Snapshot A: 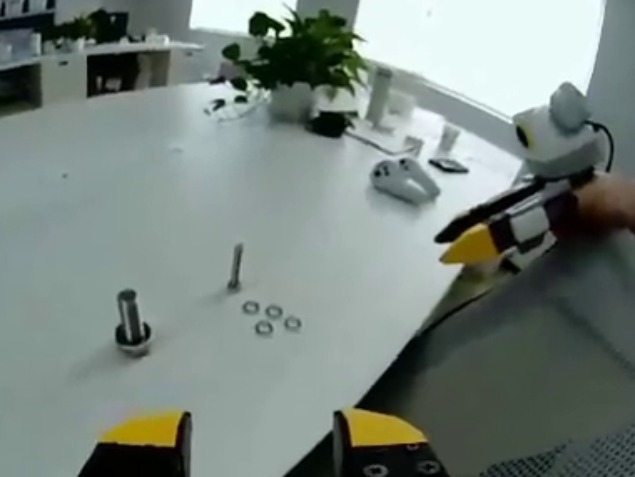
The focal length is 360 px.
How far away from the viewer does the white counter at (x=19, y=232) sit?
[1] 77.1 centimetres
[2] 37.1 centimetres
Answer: 2
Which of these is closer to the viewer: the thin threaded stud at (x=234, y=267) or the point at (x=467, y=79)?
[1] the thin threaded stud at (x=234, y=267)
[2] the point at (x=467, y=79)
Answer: 1
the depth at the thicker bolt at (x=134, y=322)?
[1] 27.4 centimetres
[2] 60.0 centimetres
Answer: 1
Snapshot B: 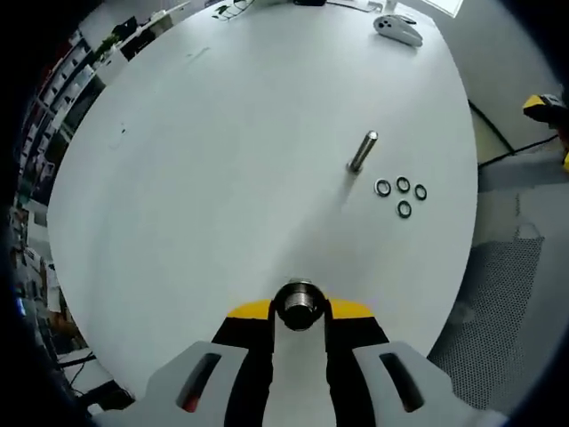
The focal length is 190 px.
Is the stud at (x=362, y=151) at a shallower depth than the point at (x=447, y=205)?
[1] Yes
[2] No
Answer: 1
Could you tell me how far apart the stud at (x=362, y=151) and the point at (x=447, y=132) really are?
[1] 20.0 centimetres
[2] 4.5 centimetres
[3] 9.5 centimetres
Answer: 1
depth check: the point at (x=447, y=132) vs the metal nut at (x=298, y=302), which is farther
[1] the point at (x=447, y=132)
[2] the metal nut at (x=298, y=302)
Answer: 1
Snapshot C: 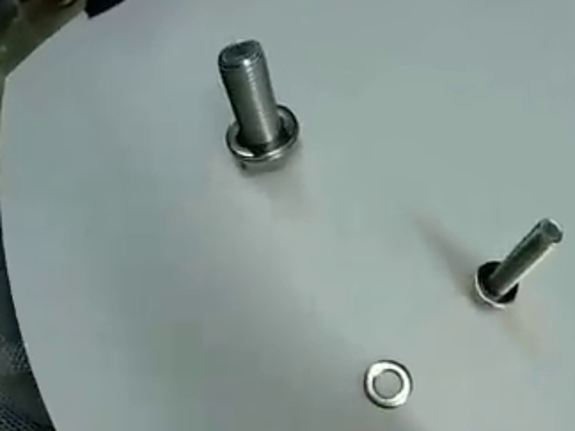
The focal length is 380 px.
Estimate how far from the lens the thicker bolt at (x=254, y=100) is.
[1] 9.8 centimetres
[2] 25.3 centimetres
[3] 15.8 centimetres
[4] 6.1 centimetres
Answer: 3
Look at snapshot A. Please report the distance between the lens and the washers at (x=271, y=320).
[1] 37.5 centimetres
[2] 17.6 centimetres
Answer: 1
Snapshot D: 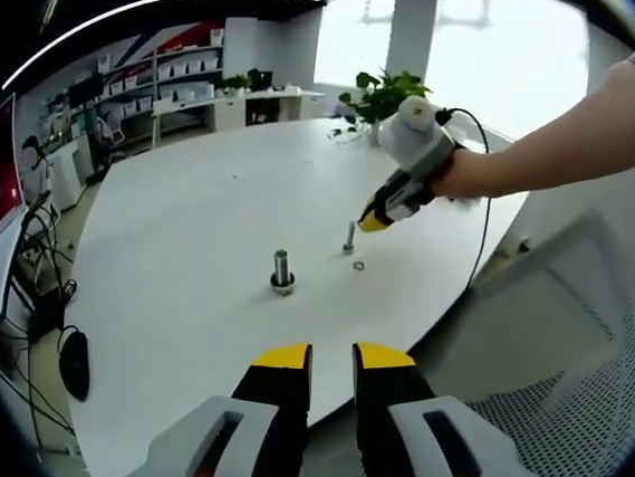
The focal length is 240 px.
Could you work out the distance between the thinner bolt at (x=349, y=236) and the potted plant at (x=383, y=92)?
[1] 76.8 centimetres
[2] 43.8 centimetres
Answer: 1
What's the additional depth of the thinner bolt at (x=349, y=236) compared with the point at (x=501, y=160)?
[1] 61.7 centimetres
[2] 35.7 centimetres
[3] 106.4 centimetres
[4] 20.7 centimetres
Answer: 4
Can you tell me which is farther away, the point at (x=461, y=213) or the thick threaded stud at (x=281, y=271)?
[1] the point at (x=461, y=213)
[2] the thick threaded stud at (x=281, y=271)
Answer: 1
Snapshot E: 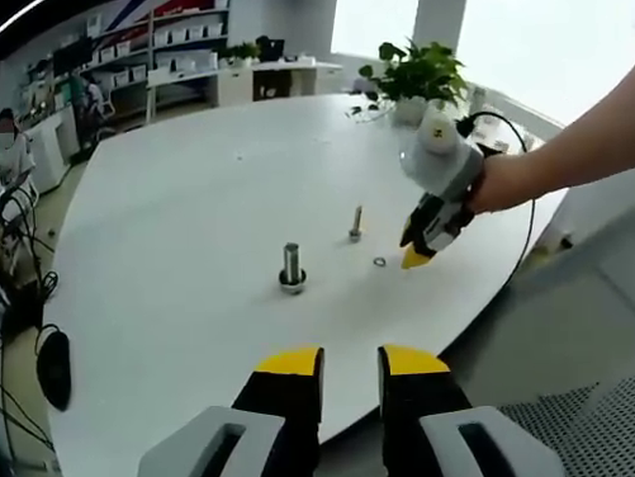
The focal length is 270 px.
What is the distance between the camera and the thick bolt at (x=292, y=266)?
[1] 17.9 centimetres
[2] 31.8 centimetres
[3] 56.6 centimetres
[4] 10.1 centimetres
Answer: 2
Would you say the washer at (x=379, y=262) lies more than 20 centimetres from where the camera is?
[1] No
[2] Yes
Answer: 2
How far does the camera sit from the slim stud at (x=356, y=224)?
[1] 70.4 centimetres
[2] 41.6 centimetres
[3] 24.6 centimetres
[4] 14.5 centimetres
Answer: 2
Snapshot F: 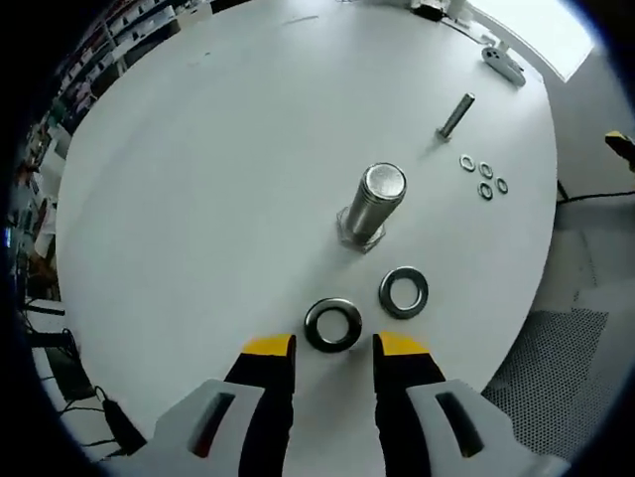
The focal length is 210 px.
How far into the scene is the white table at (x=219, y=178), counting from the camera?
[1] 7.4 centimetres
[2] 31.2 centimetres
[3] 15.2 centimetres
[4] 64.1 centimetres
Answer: 3
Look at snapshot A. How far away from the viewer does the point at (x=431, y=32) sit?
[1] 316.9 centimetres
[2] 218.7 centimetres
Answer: 2
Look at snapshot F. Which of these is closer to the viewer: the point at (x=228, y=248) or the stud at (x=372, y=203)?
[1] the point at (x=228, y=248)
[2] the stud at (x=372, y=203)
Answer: 2
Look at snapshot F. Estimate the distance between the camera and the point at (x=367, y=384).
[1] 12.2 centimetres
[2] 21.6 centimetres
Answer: 1
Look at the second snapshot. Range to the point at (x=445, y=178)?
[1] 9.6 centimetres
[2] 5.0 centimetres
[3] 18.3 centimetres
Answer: 3
